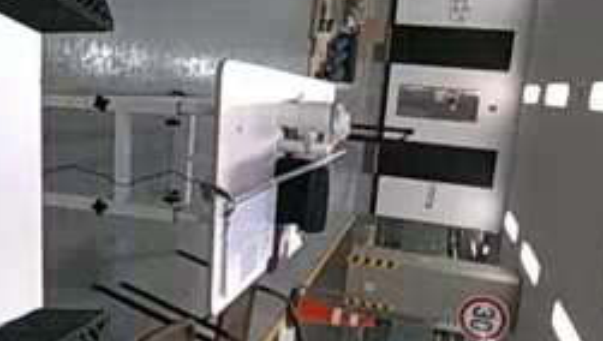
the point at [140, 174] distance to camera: 217 centimeters
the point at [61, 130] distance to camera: 169 centimeters
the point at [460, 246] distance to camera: 876 centimeters
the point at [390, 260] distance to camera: 756 centimeters
